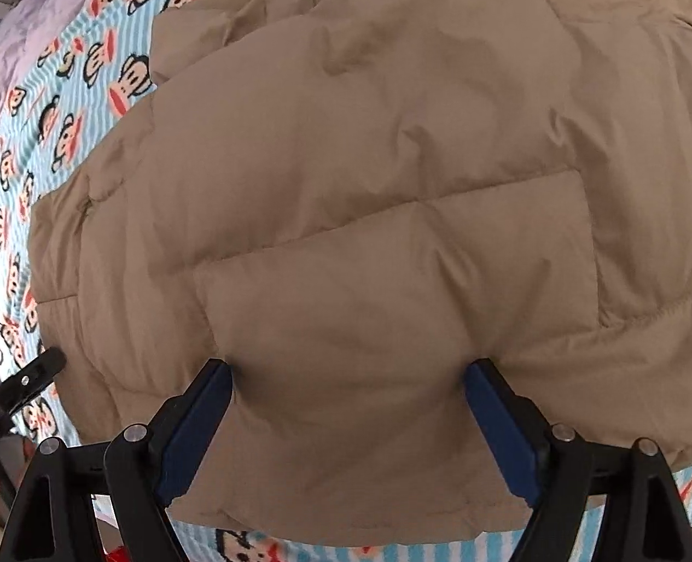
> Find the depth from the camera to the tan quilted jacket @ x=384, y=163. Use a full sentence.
Measured from the camera, the tan quilted jacket @ x=384, y=163 is 11.3 cm away.
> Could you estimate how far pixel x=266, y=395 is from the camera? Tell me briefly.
The distance between the lens and pixel x=266, y=395 is 13.2 cm.
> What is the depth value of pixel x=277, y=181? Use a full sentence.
The estimated depth of pixel x=277, y=181 from the camera is 12.3 cm.
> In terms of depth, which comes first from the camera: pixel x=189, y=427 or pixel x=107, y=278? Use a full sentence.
Of pixel x=107, y=278 and pixel x=189, y=427, the one nearer the lens is pixel x=189, y=427.
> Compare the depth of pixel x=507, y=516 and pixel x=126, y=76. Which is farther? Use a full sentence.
Depth comparison of pixel x=507, y=516 and pixel x=126, y=76: the farther is pixel x=126, y=76.
